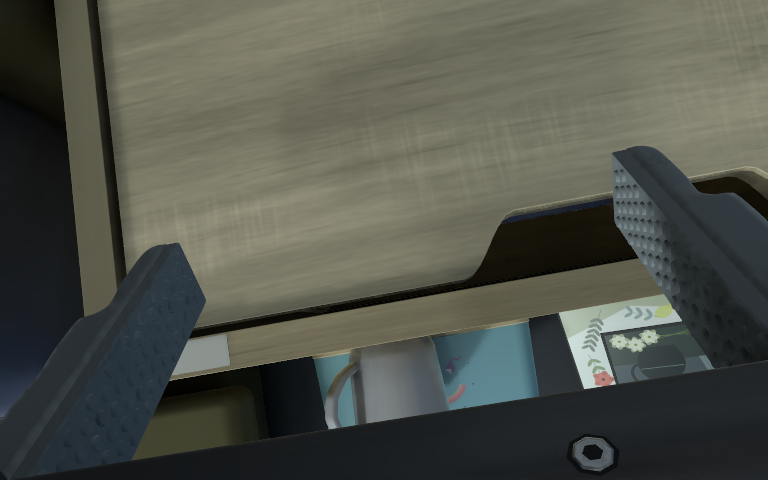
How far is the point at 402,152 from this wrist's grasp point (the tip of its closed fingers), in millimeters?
109

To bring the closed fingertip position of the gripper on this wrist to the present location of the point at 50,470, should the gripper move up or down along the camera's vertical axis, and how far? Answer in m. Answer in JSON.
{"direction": "down", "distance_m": 0.040}

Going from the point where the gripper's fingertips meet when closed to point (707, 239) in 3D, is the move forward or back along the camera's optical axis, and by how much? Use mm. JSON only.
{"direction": "back", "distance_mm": 50}

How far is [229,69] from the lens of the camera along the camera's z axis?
0.879ft

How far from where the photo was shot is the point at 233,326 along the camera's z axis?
391 millimetres

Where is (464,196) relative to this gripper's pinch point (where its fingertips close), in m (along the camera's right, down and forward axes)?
(0.032, -0.016, 0.098)

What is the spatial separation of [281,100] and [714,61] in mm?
187

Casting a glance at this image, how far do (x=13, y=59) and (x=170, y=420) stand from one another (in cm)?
34.9

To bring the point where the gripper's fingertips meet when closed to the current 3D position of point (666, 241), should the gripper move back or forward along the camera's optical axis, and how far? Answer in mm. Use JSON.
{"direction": "back", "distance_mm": 39}

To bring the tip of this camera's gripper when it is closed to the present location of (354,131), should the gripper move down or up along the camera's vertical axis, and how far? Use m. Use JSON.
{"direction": "up", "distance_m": 0.046}

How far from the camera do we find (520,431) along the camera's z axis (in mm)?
61

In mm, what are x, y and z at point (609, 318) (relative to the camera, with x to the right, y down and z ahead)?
(232, 81, 605)

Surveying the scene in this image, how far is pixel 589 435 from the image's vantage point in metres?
0.058

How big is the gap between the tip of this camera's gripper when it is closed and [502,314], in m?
0.104

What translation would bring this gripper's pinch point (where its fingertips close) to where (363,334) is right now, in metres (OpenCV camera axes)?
(-0.011, 0.041, 0.091)

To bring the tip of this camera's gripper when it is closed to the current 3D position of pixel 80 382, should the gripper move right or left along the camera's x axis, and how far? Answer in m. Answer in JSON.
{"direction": "left", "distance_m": 0.059}

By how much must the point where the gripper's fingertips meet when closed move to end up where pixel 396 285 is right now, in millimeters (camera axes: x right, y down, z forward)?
(3, 21, 95)

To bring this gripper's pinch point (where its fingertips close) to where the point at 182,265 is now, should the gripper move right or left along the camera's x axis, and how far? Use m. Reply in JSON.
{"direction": "left", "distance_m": 0.055}

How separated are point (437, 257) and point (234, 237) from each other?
0.089 metres

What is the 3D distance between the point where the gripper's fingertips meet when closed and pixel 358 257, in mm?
100
